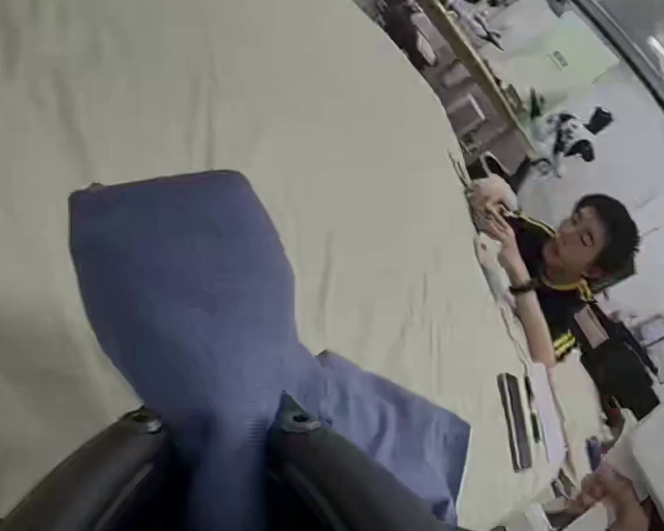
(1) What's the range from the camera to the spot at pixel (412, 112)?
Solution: ~102.2 centimetres
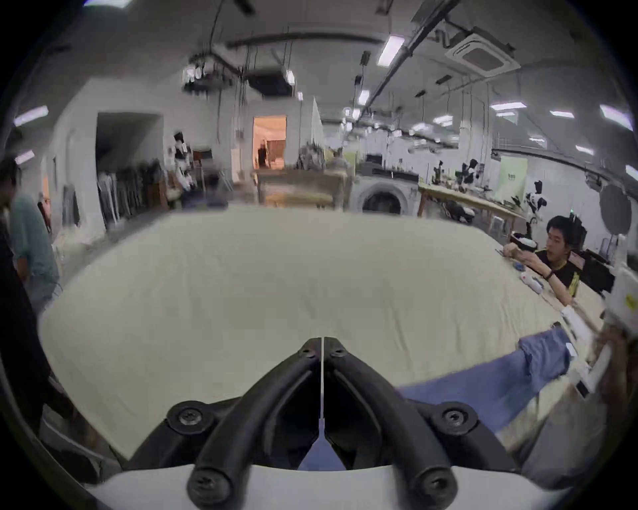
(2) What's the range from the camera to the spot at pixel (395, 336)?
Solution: ~29.9 centimetres
